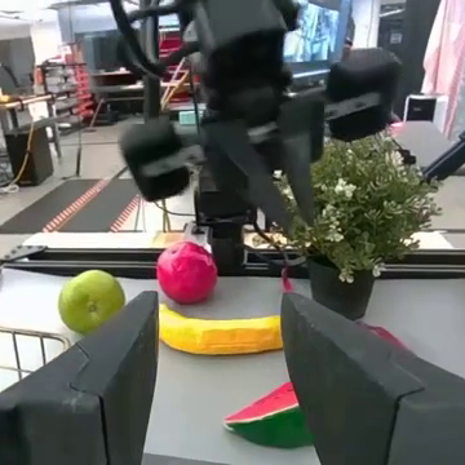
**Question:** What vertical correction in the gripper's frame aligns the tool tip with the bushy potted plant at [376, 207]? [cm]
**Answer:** down: 6.3 centimetres

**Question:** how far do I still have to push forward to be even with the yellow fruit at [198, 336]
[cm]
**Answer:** 29.4 centimetres

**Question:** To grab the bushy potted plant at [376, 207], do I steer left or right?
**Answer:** right

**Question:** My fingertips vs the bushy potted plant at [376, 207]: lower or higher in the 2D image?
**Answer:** lower

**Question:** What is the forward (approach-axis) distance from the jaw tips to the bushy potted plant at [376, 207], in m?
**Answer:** 0.317 metres

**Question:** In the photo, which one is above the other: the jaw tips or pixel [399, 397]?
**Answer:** the jaw tips

